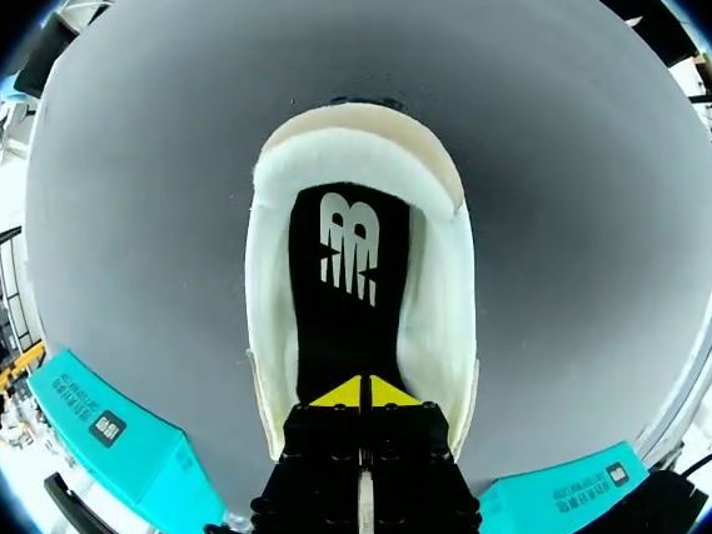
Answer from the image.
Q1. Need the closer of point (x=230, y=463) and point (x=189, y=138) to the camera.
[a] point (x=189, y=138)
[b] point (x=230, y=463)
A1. a

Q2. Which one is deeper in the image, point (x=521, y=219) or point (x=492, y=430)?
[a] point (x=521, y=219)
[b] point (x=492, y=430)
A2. b

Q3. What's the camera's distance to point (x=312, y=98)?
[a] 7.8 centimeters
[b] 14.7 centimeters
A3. b

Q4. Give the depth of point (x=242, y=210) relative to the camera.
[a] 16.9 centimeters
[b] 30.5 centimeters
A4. a

